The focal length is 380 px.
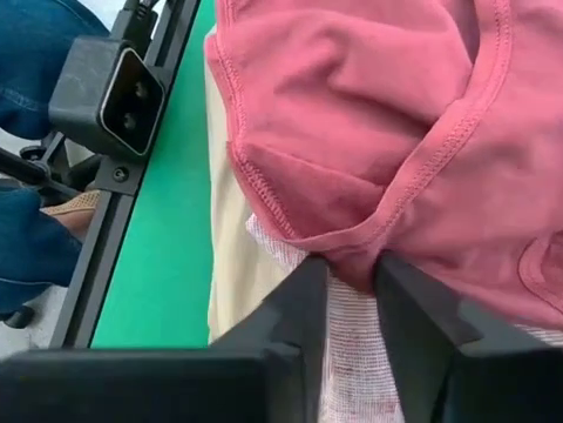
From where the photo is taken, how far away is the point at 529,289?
4.37 inches

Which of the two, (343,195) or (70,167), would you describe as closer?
(343,195)

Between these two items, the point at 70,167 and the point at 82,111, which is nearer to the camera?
the point at 82,111

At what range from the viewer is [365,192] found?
0.349 ft

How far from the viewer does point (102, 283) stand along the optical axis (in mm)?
213

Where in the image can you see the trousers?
(229, 259)

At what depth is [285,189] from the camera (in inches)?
4.39

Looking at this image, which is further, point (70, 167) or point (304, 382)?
point (70, 167)

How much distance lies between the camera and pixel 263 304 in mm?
75

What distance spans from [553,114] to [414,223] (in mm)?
45

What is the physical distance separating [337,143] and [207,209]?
123 mm

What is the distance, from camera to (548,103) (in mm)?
95

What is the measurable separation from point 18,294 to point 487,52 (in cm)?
49.6

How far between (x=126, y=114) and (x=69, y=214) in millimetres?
693

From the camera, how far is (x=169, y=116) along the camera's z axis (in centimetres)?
23.4

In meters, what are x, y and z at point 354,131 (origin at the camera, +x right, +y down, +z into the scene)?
(0.022, -0.024, 0.112)

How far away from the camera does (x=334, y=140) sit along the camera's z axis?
11.2cm

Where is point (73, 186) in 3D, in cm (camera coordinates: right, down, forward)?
(-52.8, -6.5, 100.7)
